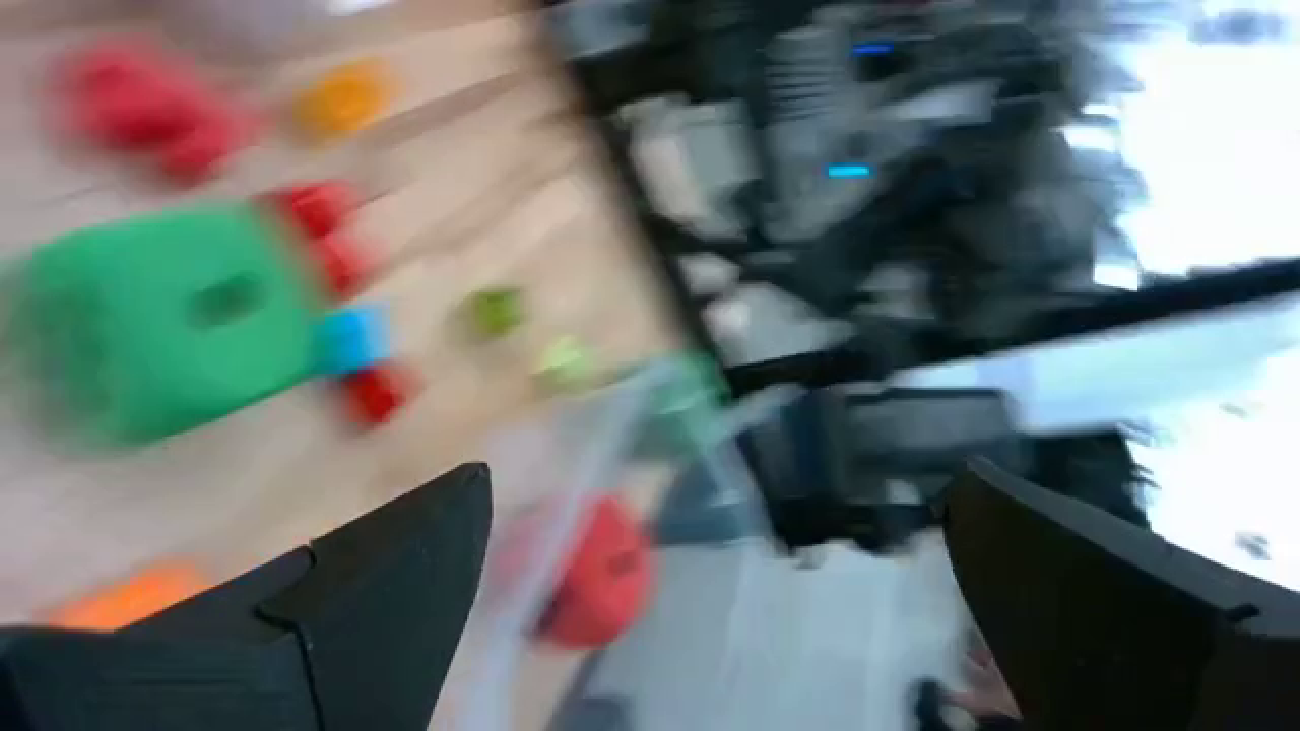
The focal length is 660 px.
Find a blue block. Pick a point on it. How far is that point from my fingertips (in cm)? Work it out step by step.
Where the fingertips would meet: pixel (716, 486), depth ≈ 11.0 cm
Blue block: pixel (354, 327), depth ≈ 35.2 cm
Forward = object depth - fingertip depth = 35.2 - 11.0 = 24.2 cm
Right of the fingertips ≈ -17.2 cm
Down from the fingertips ≈ -4.3 cm
Distance = √(forward² + right² + down²) = √(24.2² + (-17.2)² + (-4.3)²) = 30.0 cm
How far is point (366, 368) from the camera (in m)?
0.366
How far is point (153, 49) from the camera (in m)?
0.322
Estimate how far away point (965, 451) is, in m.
2.256
